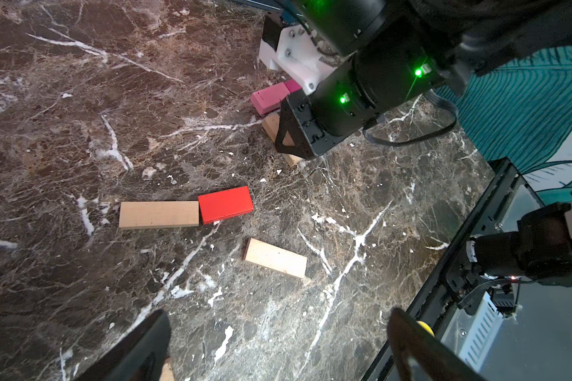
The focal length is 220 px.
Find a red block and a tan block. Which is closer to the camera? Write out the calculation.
Red block: pixel (225, 205), depth ≈ 26.3 cm
Tan block: pixel (159, 214), depth ≈ 23.6 cm
Comparison: 23.6 < 26.3
Closer: tan block
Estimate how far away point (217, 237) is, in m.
0.263
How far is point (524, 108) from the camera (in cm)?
48.7
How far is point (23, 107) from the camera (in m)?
0.236
